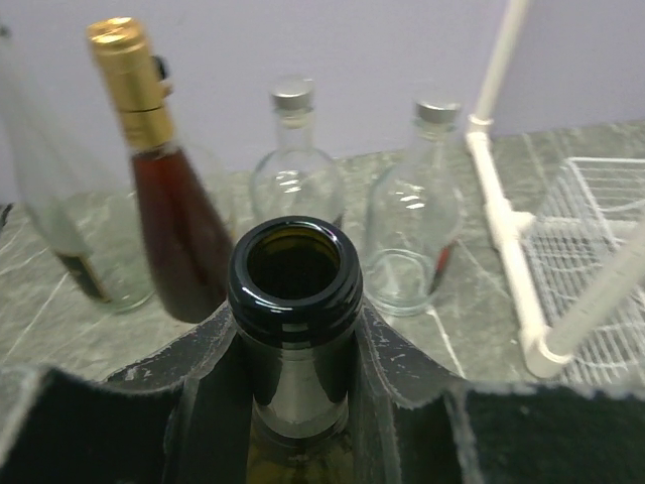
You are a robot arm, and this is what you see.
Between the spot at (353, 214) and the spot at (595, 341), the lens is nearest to the spot at (595, 341).
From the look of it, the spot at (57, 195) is 364 mm from the camera.
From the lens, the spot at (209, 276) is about 333 mm away.
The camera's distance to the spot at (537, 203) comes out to 599 mm.
